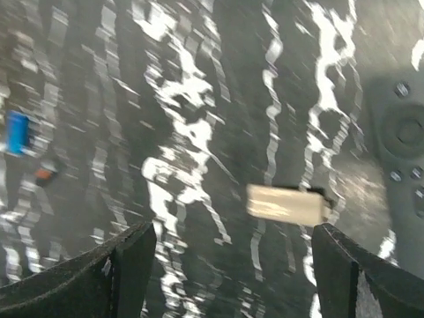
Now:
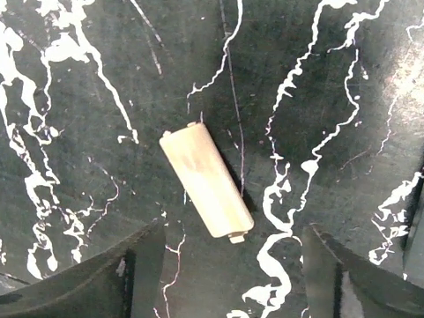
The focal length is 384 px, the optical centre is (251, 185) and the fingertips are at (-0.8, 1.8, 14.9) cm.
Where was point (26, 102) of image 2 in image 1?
[171, 229]
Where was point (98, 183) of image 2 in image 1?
[208, 275]
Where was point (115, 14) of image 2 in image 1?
[213, 173]
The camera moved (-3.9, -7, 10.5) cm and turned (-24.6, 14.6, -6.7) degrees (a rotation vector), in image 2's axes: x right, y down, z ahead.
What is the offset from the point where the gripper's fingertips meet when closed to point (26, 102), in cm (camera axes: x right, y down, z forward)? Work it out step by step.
Match in image 1: (171, 229)
Lens distortion: small
With the camera's turn undone = (171, 229) rotated by (24.6, -14.6, 6.7) degrees = (57, 37)
Shift in y = 37 − 102 = -65 px
Pixels from centre = 37 − 185 = -148 px
Depth = (focal length × move down − pixels from centre × move ahead) / shift = (384 × (-7) − (-148) × 10.5) / (-65) = (-2688 − (-1554)) / (-65) = -1134 / (-65) = 17.4 cm
Right of the camera = (x − centre x) × depth / focal length = (26 − 251) × 17.4 / 384 = -10.2 cm
Down from the camera = (y − centre y) × depth / focal length = (102 − 185) × 17.4 / 384 = -3.8 cm
Offset = (right, down, depth) − fingertips = (-10.2, -3.8, 17.4) − (-0.8, 1.8, 14.9) = (-9.4, -5.6, 2.5) cm
Is that point where the fingertips would close? no
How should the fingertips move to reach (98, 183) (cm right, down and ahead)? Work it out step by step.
Match in image 1: (208, 275)
Lens distortion: small
With the camera's turn undone = (208, 275) rotated by (24.6, -14.6, 6.7) degrees = (102, 95)
Shift in y = 95 − 183 = -88 px
Pixels from centre = 95 − 185 = -90 px
Depth = (focal length × move down − pixels from centre × move ahead) / shift = (384 × (-7) − (-90) × 10.5) / (-88) = (-2688 − (-945)) / (-88) = -1743 / (-88) = 19.8 cm
Right of the camera = (x − centre x) × depth / focal length = (98 − 251) × 19.8 / 384 = -7.9 cm
Down from the camera = (y − centre y) × depth / focal length = (183 − 185) × 19.8 / 384 = -0.1 cm
Offset = (right, down, depth) − fingertips = (-7.9, -0.1, 19.8) − (-0.8, 1.8, 14.9) = (-7.1, -1.9, 4.9) cm
Is that point where the fingertips would close? no
